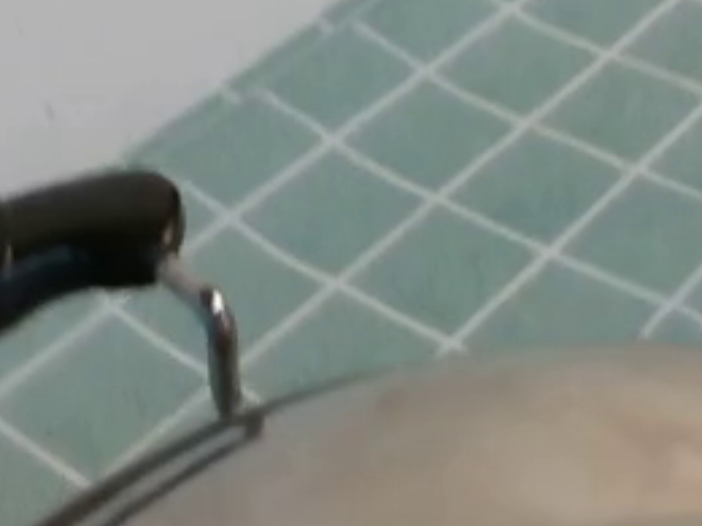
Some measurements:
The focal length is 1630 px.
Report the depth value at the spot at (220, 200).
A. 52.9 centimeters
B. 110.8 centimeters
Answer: A. 52.9 centimeters
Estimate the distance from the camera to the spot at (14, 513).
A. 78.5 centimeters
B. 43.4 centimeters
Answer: B. 43.4 centimeters
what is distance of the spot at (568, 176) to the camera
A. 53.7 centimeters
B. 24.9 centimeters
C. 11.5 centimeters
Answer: A. 53.7 centimeters
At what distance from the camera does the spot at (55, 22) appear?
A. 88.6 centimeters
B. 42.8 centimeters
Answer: B. 42.8 centimeters
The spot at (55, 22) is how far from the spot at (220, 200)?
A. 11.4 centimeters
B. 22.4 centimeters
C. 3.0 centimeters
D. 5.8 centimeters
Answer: A. 11.4 centimeters
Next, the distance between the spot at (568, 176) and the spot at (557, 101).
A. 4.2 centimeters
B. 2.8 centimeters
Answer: A. 4.2 centimeters
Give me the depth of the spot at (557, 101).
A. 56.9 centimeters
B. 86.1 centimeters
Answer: A. 56.9 centimeters
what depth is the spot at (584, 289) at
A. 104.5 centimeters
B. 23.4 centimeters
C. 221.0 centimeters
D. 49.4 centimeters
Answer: D. 49.4 centimeters
